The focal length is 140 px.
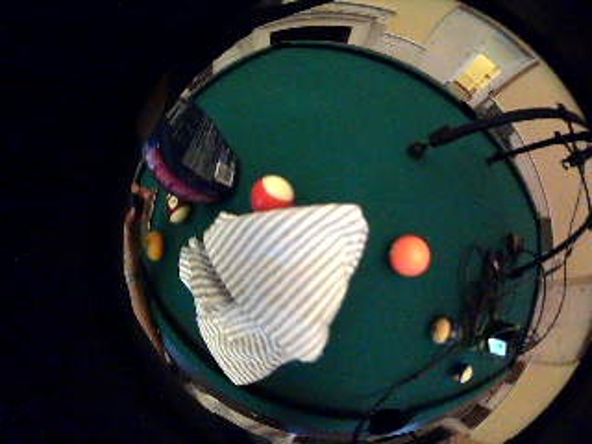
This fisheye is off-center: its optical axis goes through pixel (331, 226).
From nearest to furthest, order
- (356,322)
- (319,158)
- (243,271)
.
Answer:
(243,271) → (356,322) → (319,158)

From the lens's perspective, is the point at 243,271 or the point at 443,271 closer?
the point at 243,271

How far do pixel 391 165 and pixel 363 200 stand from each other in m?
0.10

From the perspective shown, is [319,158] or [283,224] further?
[319,158]

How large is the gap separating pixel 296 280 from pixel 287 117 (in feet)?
1.06

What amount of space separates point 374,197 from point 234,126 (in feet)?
1.17

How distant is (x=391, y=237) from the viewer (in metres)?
0.21

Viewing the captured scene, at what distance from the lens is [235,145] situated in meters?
0.22

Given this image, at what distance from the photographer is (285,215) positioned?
0.14m

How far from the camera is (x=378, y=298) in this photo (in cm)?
19.4

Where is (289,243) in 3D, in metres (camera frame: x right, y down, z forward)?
(-0.040, 0.015, 0.132)

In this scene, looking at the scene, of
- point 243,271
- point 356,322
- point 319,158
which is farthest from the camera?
point 319,158

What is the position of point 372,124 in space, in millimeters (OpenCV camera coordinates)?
(93, -231, 262)

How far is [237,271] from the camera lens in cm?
12.1

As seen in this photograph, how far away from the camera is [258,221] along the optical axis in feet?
0.45

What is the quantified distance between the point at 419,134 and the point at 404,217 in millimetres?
250

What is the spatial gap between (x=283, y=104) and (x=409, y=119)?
0.33 m

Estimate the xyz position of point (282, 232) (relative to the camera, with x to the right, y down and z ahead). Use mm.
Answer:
(-49, 5, 136)

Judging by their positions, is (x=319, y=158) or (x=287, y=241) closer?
(x=287, y=241)

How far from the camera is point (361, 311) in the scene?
189mm

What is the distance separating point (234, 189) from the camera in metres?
0.20

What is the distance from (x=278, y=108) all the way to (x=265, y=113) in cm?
3.4

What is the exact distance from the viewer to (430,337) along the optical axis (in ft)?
0.59
